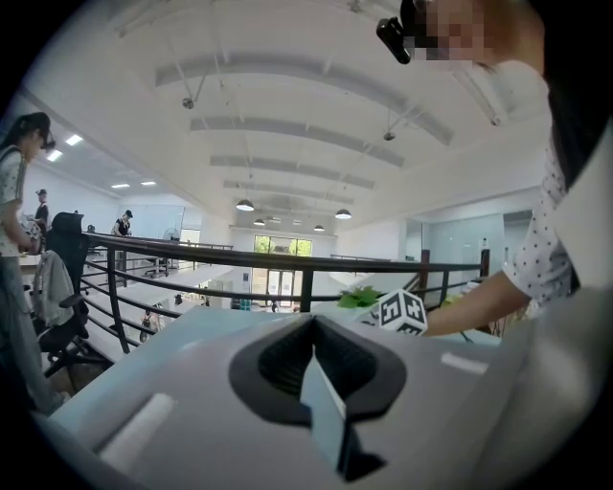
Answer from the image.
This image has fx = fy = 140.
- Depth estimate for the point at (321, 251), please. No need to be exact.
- 24 ft
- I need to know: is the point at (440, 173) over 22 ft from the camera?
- no
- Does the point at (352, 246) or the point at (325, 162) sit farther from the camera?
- the point at (352, 246)
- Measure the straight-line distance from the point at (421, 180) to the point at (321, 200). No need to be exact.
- 15 ft
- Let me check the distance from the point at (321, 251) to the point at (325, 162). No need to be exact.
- 14 ft
